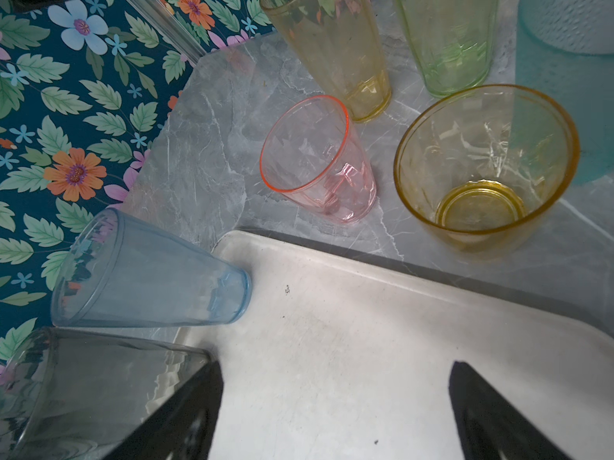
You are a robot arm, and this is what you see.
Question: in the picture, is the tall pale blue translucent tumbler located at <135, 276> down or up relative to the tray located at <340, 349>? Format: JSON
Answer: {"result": "up"}

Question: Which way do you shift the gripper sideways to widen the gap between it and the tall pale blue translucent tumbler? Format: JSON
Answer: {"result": "right"}

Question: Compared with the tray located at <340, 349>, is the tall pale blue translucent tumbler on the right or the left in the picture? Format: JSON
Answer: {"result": "left"}

